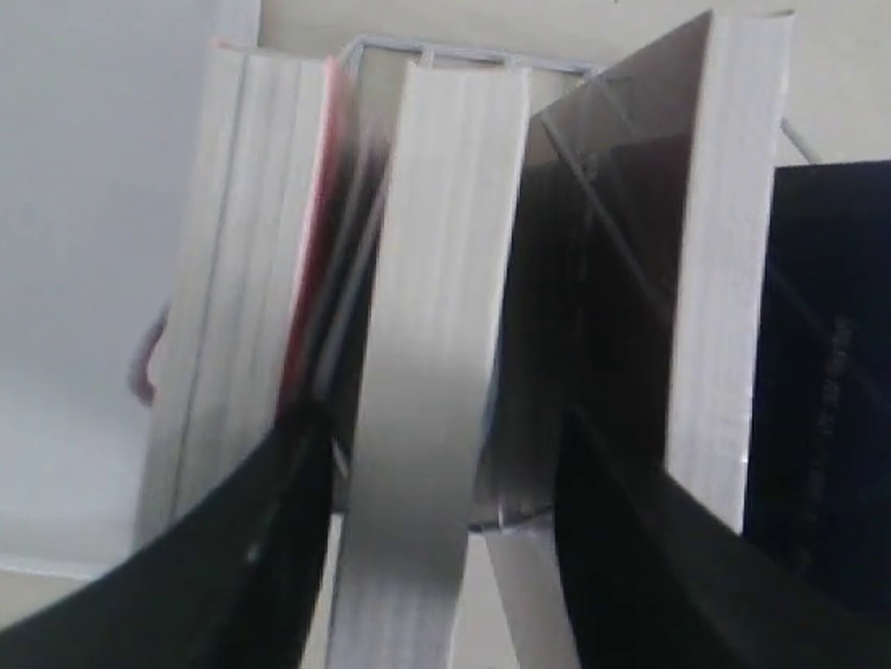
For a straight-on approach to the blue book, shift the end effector 0.069 metres to the right and 0.027 metres up.
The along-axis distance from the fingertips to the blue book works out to 0.022 metres.
